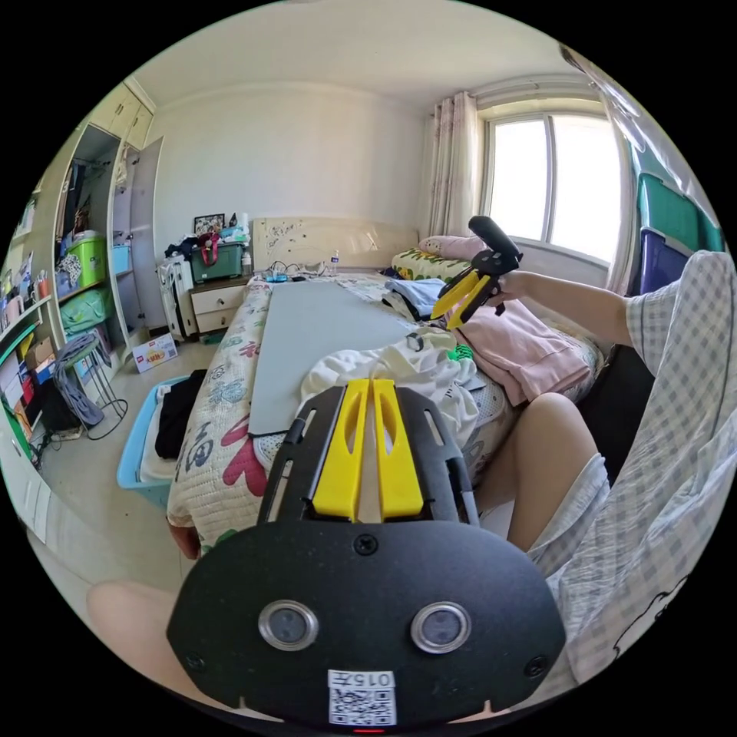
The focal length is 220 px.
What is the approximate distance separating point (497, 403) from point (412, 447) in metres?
0.399

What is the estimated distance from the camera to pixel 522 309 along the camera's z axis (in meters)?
0.546

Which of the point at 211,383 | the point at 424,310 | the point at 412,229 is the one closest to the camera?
the point at 211,383

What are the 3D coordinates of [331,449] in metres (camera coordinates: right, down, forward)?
(-0.015, 0.028, 0.080)

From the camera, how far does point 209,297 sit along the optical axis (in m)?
1.334

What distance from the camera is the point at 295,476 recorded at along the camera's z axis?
6.8 centimetres

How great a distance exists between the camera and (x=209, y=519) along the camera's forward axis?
0.187 metres

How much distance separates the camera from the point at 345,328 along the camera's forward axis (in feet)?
1.977

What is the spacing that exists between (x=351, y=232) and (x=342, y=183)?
1.813 ft

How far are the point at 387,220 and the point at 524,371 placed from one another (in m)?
2.414

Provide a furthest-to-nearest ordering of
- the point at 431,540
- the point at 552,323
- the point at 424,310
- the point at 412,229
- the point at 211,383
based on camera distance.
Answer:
the point at 412,229 > the point at 552,323 > the point at 424,310 > the point at 211,383 > the point at 431,540

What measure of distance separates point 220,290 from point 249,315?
961mm

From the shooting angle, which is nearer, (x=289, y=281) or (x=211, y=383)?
(x=211, y=383)

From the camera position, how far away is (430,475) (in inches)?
2.71

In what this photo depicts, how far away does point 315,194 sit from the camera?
163.5 centimetres

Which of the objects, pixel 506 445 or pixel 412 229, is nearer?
pixel 506 445

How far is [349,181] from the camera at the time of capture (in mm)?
1670

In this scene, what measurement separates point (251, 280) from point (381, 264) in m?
1.413

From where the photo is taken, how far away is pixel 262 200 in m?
1.468

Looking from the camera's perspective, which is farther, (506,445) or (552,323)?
(552,323)

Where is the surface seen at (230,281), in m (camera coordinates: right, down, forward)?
(-1.159, -0.777, 1.456)

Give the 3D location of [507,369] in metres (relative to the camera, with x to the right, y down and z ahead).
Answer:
(0.295, -0.013, 0.412)

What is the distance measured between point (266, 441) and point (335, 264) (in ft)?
6.021
